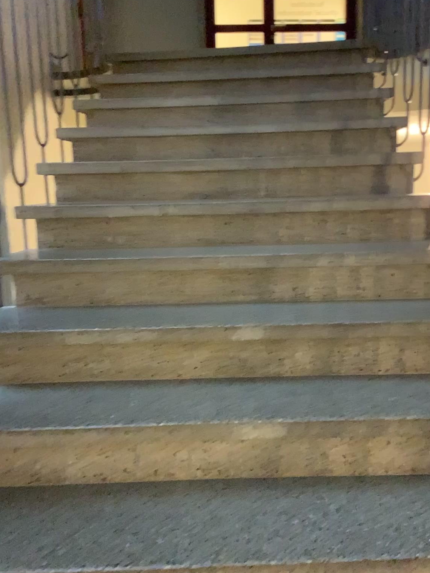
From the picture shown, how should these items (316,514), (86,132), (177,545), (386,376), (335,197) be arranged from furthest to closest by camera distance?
(86,132) > (335,197) > (386,376) > (316,514) > (177,545)

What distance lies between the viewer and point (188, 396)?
160cm

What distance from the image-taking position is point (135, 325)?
1.79m

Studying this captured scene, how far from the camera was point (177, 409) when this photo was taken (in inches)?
59.3

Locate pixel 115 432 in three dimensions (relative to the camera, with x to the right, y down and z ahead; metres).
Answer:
(-0.24, 0.36, 1.46)

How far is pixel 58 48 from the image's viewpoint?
2838 millimetres

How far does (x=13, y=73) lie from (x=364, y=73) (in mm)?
1848

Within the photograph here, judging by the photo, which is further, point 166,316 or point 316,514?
point 166,316

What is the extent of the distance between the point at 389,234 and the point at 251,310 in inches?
28.1

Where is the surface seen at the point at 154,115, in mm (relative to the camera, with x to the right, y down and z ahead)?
(-301, -854, 3011)

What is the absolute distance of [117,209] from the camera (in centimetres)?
240

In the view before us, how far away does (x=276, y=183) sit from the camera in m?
2.49

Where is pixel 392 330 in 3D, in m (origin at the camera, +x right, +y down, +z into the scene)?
(0.52, 0.13, 1.73)

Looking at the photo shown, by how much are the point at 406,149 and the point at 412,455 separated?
1.55m

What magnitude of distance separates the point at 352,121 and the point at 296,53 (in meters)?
1.01

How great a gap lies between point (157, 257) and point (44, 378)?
22.3 inches

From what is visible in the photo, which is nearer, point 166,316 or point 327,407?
point 327,407

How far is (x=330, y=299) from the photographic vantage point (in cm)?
199

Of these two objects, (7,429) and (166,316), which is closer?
(7,429)

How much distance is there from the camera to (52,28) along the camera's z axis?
2802 millimetres

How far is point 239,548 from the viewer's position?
3.95 ft

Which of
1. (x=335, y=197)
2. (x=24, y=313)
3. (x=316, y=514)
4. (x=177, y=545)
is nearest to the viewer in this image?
(x=177, y=545)

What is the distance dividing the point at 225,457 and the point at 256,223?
3.57ft
